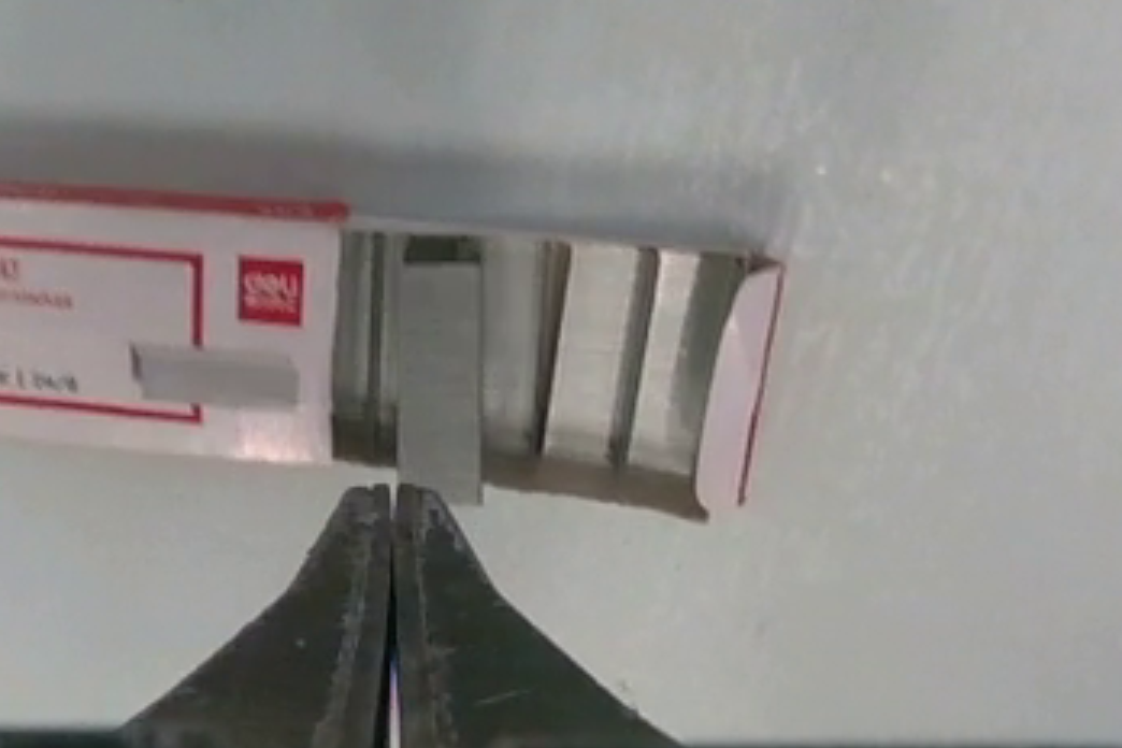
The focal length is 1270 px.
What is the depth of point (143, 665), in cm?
21.9
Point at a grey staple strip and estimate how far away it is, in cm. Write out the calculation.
Position in the image: (440, 369)
Opposite edges: (398, 385), (482, 385)
Size in the image = 482 - 398 = 84 px
Real size ~ 1.2 cm
Depth = focal length * real size / size in the image = 1270 * 1.2 / 84 = 18.1 cm
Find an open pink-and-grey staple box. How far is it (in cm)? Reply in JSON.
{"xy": [137, 343], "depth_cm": 18.9}
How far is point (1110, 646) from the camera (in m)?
0.196
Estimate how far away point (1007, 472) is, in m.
0.190
